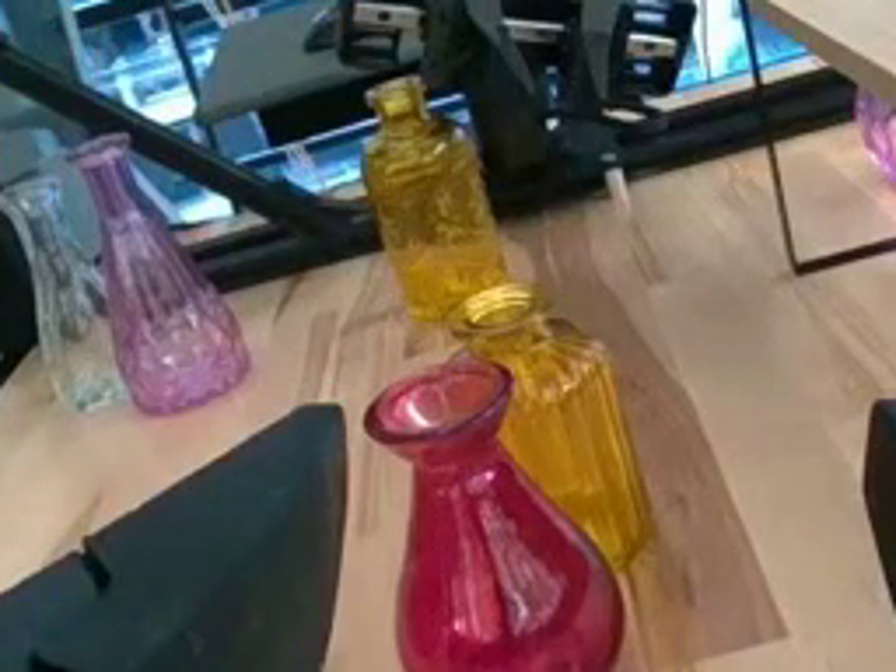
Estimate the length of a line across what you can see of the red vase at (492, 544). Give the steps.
Physical size ≈ 5.1 cm
Edges: (399, 591), (559, 511)
Size in the image = √((559 - 399)² + (591 - 511)²) = 179 px
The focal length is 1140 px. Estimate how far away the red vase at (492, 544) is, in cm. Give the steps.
Distance from the camera = focal length · physical size / size in the image = 1140 · 5.1 / 179 = 32.5 cm
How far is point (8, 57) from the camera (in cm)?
71.6
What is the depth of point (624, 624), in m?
0.340
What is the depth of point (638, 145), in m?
0.778
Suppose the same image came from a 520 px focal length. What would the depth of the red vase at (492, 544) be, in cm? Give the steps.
Distance from the camera = focal length · physical size / size in the image = 520 · 5.1 / 179 = 14.8 cm
